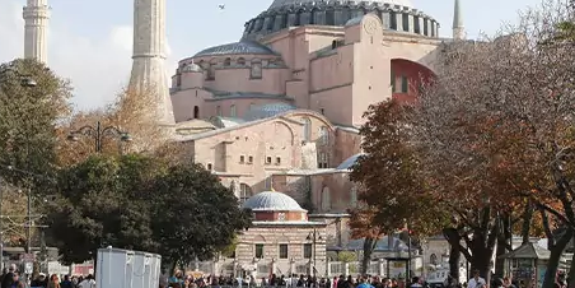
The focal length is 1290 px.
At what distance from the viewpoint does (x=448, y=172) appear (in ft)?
125

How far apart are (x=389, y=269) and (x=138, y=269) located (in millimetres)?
48472

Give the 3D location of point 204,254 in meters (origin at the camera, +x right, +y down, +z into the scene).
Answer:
(-3.60, 4.75, 55.81)

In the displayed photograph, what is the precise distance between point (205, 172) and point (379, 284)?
1581 cm

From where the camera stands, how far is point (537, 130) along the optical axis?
97.3 feet

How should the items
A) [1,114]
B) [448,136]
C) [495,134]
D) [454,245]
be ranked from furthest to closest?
[1,114]
[454,245]
[448,136]
[495,134]

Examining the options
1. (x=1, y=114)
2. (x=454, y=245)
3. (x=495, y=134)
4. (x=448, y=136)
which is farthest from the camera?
(x=1, y=114)

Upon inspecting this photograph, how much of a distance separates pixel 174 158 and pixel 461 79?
35341 millimetres

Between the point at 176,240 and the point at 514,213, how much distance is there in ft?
47.1

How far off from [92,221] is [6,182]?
45.8 ft

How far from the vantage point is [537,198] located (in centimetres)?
3504

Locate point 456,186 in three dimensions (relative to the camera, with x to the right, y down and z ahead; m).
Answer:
(4.87, 1.23, 37.26)

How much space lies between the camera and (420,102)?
167 ft

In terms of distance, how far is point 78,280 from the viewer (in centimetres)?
4615

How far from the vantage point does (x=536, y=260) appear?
133 feet

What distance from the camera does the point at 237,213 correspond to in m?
56.5

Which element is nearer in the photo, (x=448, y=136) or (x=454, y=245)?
(x=448, y=136)

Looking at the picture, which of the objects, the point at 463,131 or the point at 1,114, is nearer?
the point at 463,131

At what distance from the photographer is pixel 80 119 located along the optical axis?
256 feet

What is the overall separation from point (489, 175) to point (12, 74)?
31360mm

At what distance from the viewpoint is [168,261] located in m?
55.2

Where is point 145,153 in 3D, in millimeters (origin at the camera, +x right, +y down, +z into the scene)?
(-7785, 525, 71069)

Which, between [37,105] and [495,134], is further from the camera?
[37,105]
